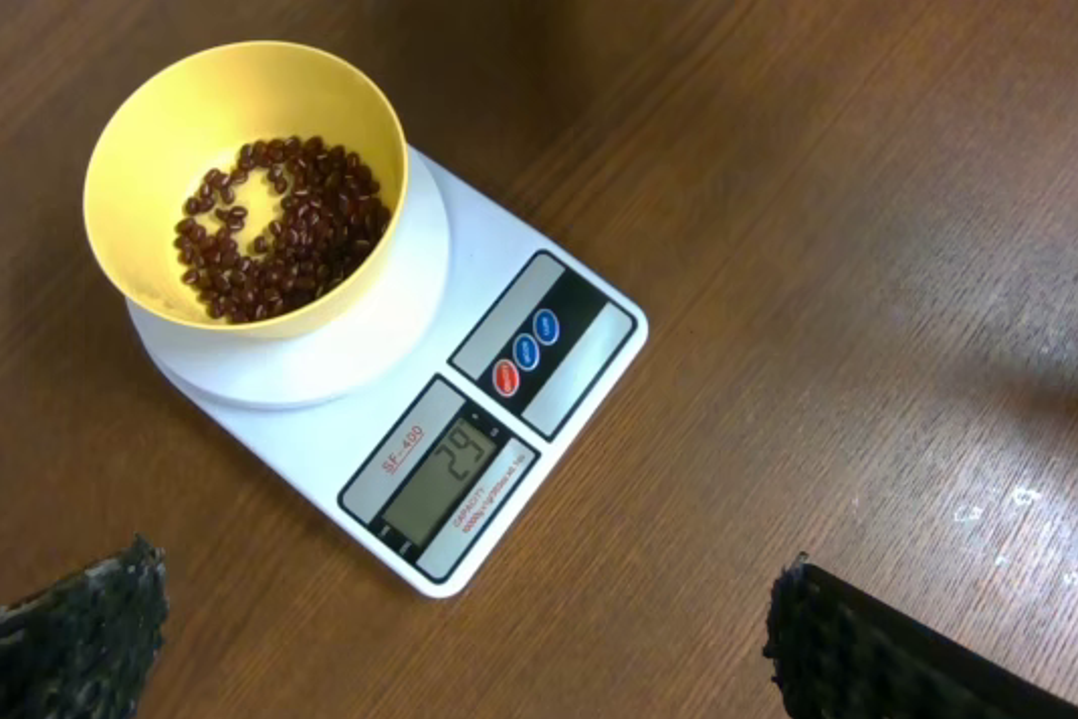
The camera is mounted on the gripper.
Along the camera's axes, how far is it from the pale yellow bowl seen at column 263, row 89 to the white scale seen at column 410, row 411 in each of left/right, up/down and forward/back? Answer in metres. Use signs: + is right and up and forward.
[0.060, -0.133, 0.007]
Quick check: is the pale yellow bowl seen at column 263, row 89 more than 0.05 metres wide?
yes
